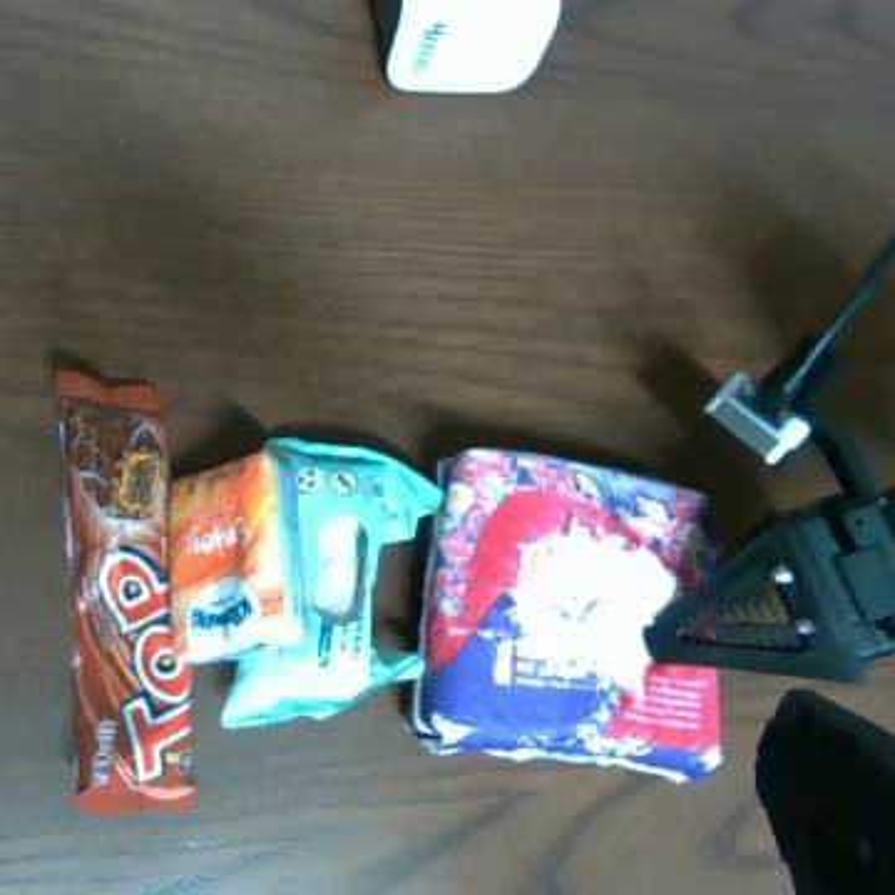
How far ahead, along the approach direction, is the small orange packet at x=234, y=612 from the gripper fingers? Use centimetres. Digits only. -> 17.5
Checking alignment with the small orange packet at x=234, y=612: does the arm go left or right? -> left
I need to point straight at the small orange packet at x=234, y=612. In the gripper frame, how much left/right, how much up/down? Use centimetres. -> 4.9 to the left and 11.7 down
